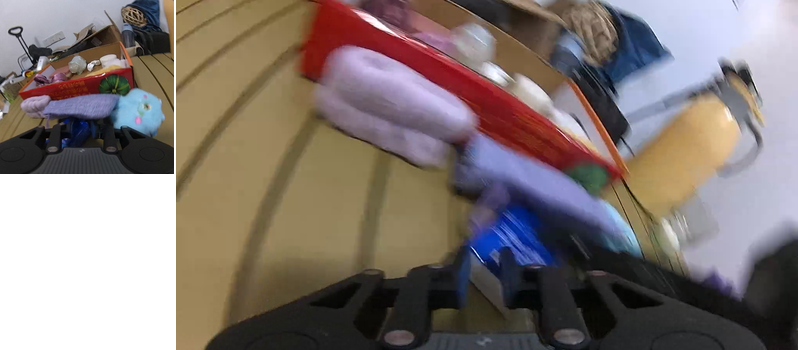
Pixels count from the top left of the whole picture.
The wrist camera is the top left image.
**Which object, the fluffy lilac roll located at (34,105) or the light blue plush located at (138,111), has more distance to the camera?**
The fluffy lilac roll

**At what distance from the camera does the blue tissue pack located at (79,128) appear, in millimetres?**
124 millimetres

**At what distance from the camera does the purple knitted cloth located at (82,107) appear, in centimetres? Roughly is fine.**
13 centimetres

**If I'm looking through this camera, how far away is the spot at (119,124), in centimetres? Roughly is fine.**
12 centimetres

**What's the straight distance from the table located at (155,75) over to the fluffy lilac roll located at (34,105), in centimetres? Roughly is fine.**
31 centimetres

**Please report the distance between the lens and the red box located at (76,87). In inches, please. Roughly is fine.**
8 inches

